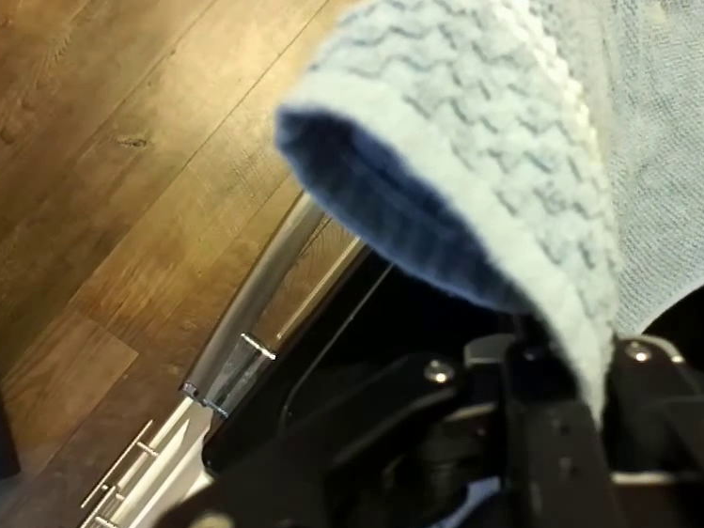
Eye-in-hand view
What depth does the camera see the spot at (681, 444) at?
It's about 0.3 feet away.

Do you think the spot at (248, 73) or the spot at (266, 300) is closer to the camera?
The spot at (266, 300), it seems.

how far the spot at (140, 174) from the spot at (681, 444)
Around 4.2 feet.

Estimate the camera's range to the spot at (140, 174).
About 4.2 feet.

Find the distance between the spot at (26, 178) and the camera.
4.1 feet from the camera.

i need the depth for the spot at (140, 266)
Depth: 4.2 feet.

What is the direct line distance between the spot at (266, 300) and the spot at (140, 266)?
Somewhere around 2.8 feet.

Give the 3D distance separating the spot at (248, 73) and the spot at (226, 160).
Best guess: 0.6 feet.

